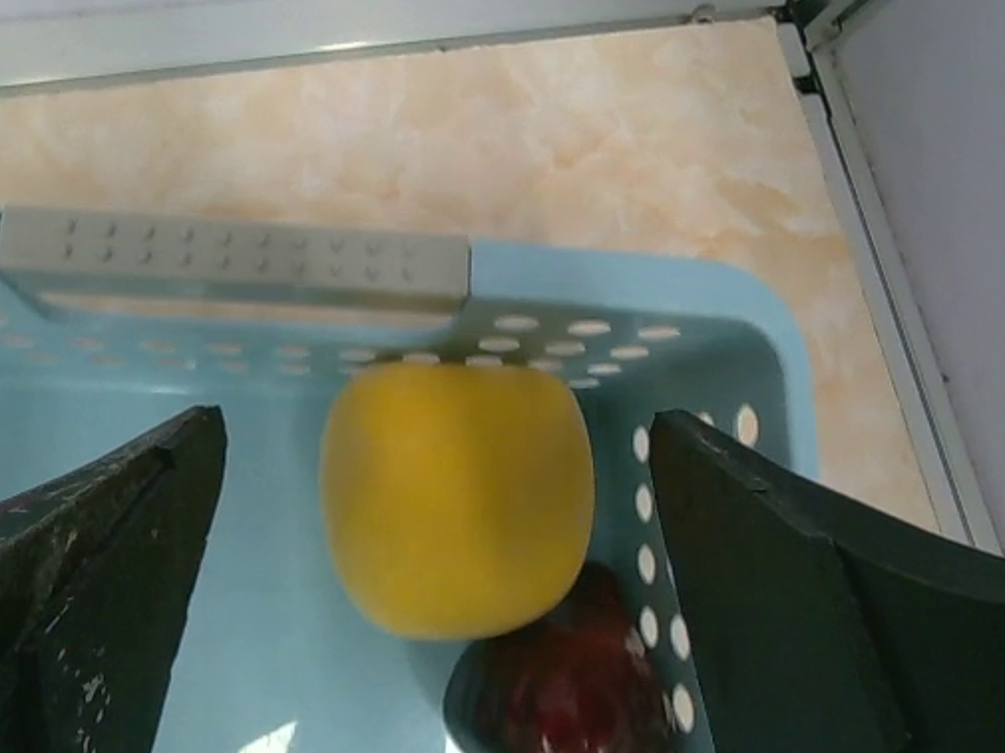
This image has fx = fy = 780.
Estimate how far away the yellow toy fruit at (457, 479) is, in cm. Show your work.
Physical size ≈ 5.7 cm
Edge pixels: (457, 367), (457, 638)
Apparent size = 638 - 367 = 271 px
Depth = focal length × physical size / apparent size = 780 × 5.7 / 271 = 16.4 cm
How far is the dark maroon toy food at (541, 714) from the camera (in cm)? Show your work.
Physical size ≈ 4.5 cm
Edge pixels: (462, 747), (652, 668)
Apparent size = √((652 - 462)² + (747 - 668)²) = 206 px
Depth = focal length × physical size / apparent size = 780 × 4.5 / 206 = 17.0 cm
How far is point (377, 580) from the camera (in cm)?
15.8
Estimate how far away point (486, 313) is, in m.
0.147
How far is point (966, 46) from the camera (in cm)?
25.7
